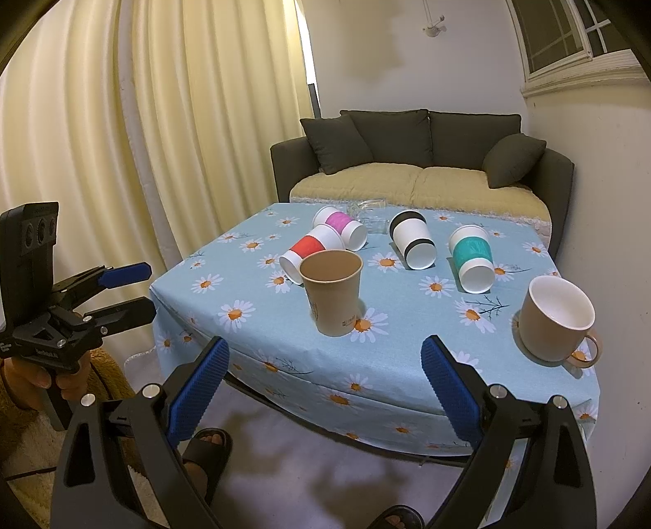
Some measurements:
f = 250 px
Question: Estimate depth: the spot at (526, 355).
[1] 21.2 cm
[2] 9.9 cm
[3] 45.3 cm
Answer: [1] 21.2 cm

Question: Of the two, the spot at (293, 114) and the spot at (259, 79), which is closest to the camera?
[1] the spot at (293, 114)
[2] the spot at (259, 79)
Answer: [2] the spot at (259, 79)

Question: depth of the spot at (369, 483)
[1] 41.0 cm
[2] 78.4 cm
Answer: [1] 41.0 cm

